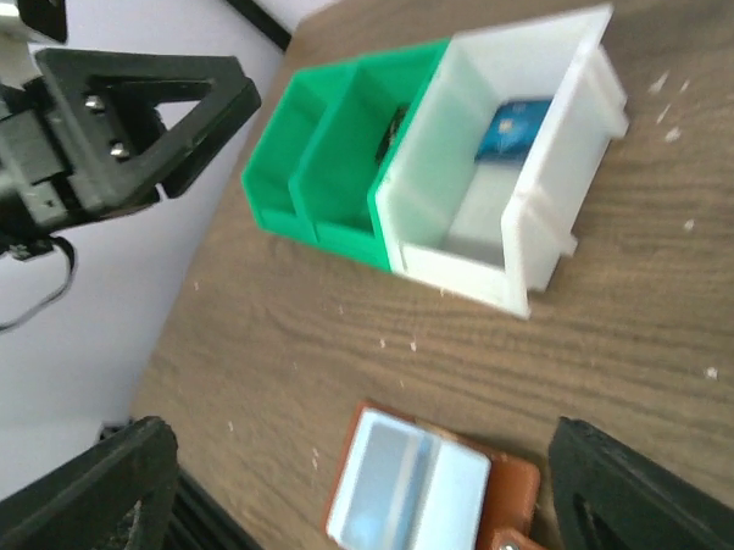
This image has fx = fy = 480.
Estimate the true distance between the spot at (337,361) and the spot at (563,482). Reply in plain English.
34.9cm
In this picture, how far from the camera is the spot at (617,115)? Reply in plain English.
Around 30.7cm.
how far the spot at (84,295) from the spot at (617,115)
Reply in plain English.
Best guess: 71.0cm.
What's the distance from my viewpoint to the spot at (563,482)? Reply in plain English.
Looks like 8.9cm.
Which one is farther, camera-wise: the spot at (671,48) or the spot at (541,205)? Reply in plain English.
The spot at (671,48) is the farther one.
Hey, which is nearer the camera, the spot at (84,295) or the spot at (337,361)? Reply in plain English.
The spot at (337,361) is in front.
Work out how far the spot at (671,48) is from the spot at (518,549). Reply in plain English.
They're about 33.5cm apart.
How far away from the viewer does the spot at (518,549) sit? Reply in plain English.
I'd say 24.6cm.
